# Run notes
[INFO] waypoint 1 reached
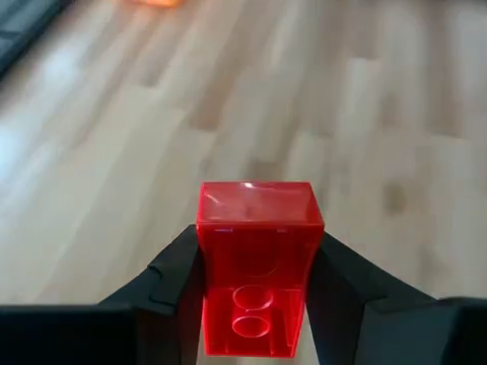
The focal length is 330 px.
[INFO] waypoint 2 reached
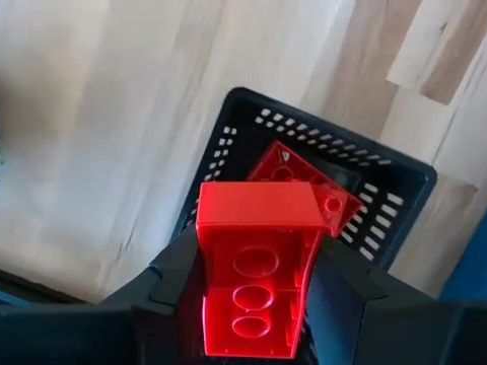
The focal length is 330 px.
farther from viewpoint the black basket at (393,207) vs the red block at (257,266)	The black basket.
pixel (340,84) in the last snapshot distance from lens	0.21 meters.
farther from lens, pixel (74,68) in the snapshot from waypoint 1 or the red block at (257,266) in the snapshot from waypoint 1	Pixel (74,68) in the snapshot from waypoint 1.
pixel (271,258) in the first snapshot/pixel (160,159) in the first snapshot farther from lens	Pixel (160,159) in the first snapshot.
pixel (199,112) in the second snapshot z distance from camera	0.21 meters.
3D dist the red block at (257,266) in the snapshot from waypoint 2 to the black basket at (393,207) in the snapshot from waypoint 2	0.12 meters.
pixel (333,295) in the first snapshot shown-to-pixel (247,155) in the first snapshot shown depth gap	0.28 meters.
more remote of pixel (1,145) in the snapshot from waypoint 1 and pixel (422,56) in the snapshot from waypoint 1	Pixel (422,56) in the snapshot from waypoint 1.
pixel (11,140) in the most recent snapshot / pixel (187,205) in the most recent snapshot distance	0.14 meters.
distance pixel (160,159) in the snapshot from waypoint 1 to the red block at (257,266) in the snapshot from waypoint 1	0.27 meters.
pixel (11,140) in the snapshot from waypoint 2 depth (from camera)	0.21 meters.
